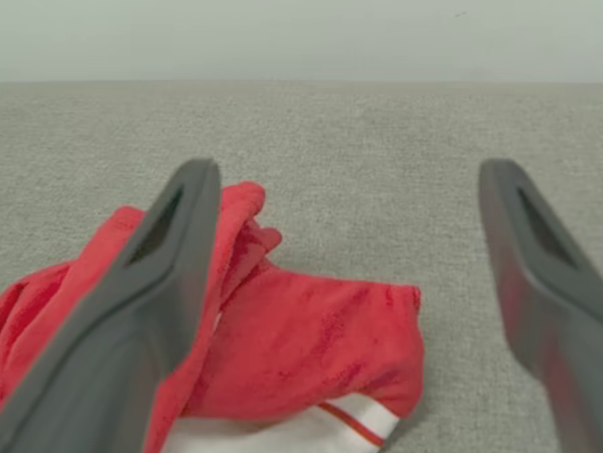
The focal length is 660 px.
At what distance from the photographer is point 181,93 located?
490 mm

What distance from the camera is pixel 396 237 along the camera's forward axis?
33.2 cm

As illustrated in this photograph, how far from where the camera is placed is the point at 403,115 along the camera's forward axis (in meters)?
0.432

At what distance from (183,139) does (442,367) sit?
0.778 feet

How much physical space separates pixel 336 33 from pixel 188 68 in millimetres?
176

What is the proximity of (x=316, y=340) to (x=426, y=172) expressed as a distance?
169 millimetres

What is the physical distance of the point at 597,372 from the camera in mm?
72

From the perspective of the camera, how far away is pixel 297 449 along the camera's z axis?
230 millimetres

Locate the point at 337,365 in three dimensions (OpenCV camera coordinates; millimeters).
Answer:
(13, 48, 234)

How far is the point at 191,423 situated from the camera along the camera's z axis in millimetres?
232

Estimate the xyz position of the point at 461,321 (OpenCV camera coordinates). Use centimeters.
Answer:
(7.0, 4.1, 28.9)

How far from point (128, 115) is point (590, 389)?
0.438 m

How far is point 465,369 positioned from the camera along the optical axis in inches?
10.67

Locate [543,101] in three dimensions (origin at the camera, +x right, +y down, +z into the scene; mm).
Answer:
(168, -86, 435)

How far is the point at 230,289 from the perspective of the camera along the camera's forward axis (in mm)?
240

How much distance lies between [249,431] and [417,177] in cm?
18.8

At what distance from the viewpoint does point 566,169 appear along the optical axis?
36.4 centimetres
